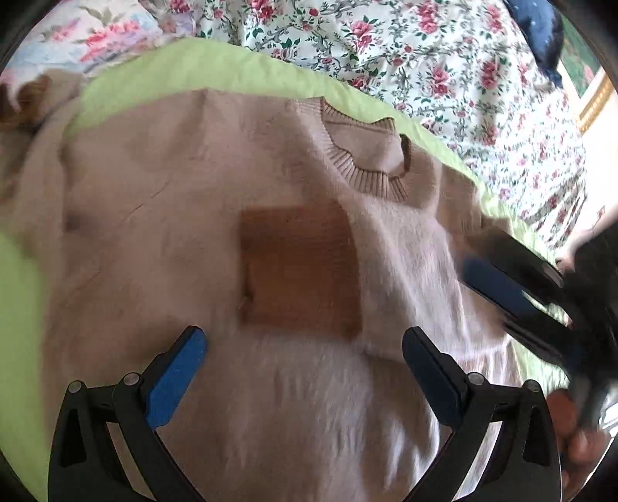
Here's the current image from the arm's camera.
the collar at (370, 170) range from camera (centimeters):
20.8
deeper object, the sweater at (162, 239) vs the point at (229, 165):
point at (229, 165)
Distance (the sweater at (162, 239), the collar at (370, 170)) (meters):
0.184
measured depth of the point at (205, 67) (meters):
0.183
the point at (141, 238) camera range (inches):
4.3
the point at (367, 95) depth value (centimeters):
28.2
